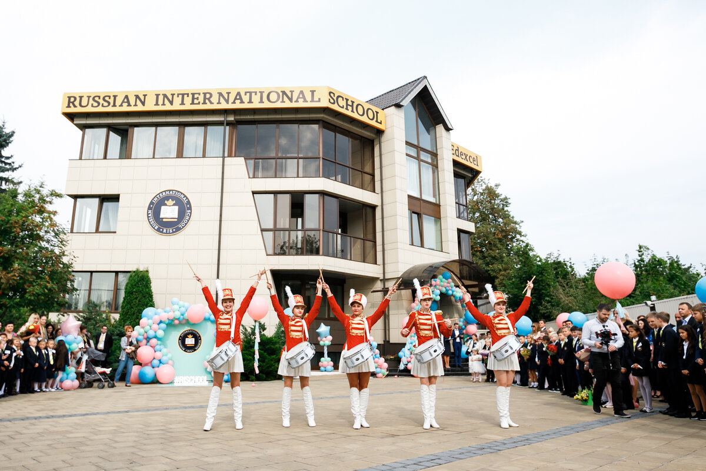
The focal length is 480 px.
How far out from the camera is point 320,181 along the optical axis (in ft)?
71.1

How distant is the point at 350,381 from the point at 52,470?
14.2ft

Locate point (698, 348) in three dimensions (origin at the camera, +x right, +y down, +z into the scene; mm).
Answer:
(5872, 1917, 8227)

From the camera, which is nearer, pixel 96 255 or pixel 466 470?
pixel 466 470

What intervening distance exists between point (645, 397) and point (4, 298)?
19.4 meters

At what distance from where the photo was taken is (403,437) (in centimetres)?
692

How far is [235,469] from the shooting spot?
200 inches

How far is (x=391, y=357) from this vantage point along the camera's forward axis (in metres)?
21.9

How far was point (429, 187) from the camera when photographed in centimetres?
2623

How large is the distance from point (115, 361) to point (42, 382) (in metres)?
3.34

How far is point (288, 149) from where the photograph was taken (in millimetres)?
22641

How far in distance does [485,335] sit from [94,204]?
60.6 ft

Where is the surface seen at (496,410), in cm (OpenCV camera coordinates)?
(297, 361, 999)

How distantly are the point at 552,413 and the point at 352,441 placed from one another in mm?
4790

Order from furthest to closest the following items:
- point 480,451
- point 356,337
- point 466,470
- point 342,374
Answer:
1. point 342,374
2. point 356,337
3. point 480,451
4. point 466,470

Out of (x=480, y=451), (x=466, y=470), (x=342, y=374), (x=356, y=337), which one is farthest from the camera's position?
(x=342, y=374)

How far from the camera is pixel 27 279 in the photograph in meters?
16.6

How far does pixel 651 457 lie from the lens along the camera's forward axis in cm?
564

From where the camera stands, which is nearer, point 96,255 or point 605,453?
point 605,453

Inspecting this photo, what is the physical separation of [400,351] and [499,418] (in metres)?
13.6

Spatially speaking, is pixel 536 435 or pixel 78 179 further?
pixel 78 179

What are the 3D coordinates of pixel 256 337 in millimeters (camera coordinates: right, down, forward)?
(-3176, 3331, 15867)

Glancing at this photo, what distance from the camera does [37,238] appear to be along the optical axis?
58.1 feet
